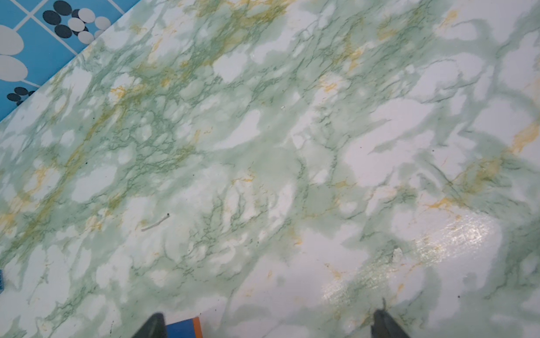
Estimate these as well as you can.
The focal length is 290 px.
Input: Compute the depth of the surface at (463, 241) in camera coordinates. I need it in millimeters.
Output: Around 226 mm.
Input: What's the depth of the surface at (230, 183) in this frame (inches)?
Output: The camera is 12.2 in from the surface at (230, 183).
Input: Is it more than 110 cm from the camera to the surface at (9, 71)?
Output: Nope.
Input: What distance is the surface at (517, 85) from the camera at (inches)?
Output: It's about 9.5 in away.
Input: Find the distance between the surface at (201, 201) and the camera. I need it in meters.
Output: It's roughly 0.315 m from the lens.
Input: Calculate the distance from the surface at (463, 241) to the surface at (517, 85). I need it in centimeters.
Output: About 12.6 cm, straight-line.
